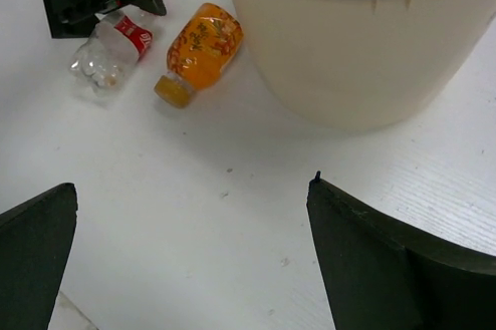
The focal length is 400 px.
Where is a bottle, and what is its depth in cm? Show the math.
Pixel: (209, 40)
Endpoints: (168, 102), (227, 13)
Size in the image = √((227 - 168)² + (102 - 13)²) = 107 px
Actual size ≈ 11.8 cm
Distance from the camera = focal length · actual size / size in the image = 400 · 11.8 / 107 = 44.1 cm
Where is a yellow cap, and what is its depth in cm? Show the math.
Pixel: (176, 90)
Endpoints: (160, 80), (189, 101)
Size in the image = √((189 - 160)² + (101 - 80)²) = 36 px
Actual size ≈ 4.0 cm
Distance from the camera = focal length · actual size / size in the image = 400 · 4.0 / 36 = 44.4 cm
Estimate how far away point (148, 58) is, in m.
0.508
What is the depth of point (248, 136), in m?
0.432
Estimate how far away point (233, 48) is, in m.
0.446
